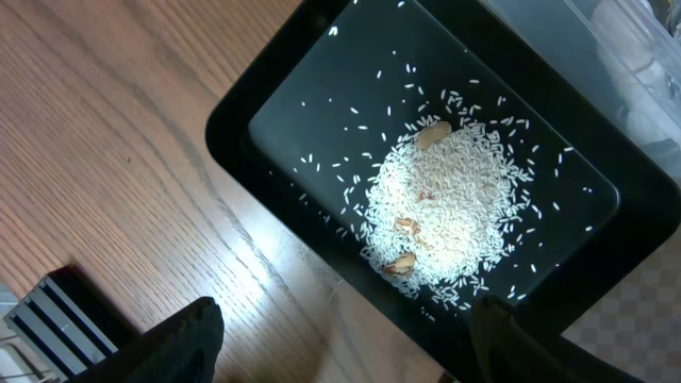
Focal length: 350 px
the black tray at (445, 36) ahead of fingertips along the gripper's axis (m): 0.201
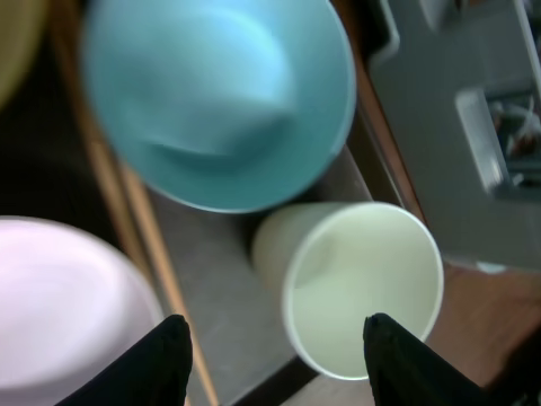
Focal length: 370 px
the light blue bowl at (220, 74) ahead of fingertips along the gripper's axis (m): 0.142
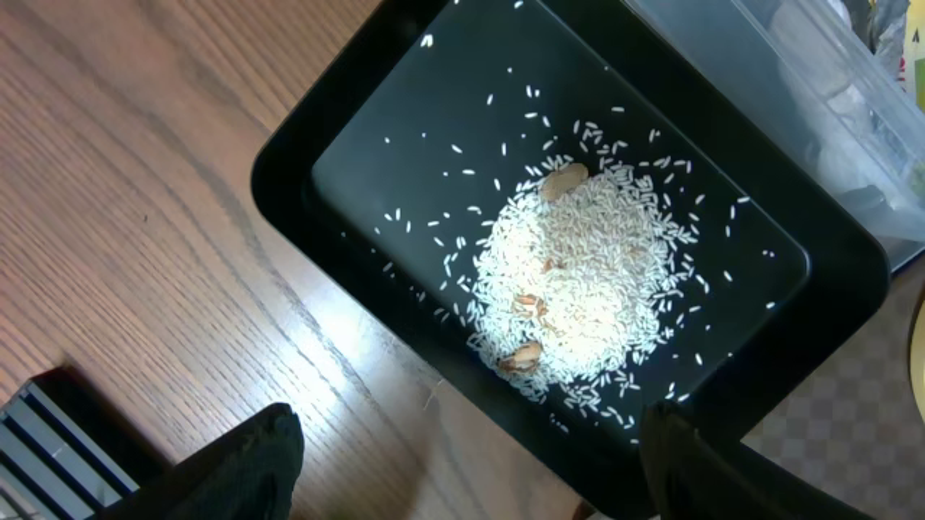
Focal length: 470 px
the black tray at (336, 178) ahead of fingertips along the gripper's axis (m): 0.187
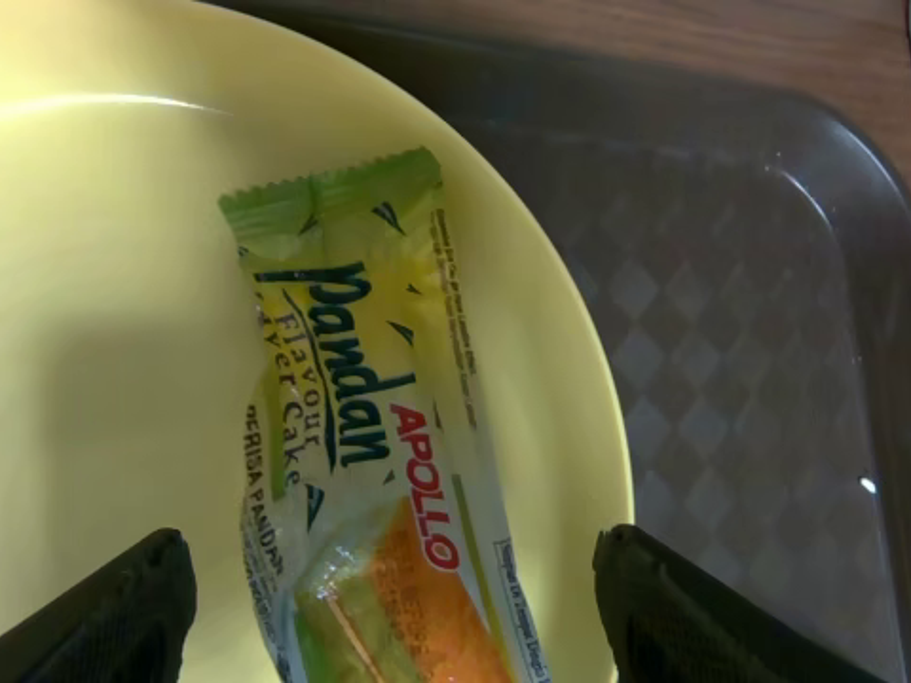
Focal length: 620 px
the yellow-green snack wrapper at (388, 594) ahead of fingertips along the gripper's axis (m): 0.011
